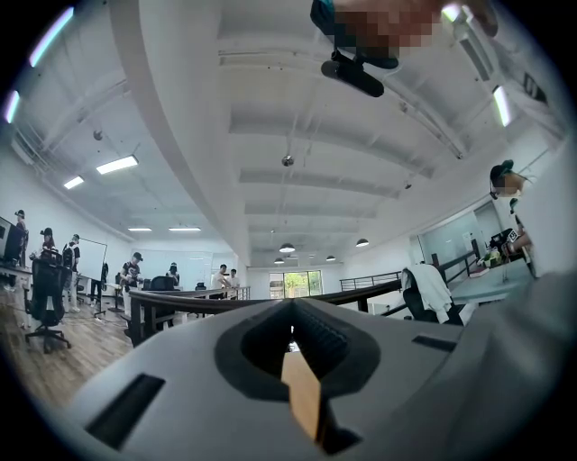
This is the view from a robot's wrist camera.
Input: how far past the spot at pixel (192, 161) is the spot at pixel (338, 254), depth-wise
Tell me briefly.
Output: The spot at pixel (338, 254) sits 5.49 m further back.
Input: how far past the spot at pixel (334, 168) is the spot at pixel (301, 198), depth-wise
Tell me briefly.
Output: The spot at pixel (301, 198) sits 1.17 m further back.
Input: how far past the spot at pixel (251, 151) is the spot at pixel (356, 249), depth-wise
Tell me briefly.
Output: The spot at pixel (356, 249) sits 3.30 m further back.
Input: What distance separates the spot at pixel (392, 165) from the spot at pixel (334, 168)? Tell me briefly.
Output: Somewhere around 1.75 m.
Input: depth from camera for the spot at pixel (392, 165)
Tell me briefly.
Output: The spot at pixel (392, 165) sits about 3.05 m away.
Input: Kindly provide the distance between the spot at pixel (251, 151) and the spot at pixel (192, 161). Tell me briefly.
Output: Somewhere around 1.95 m.
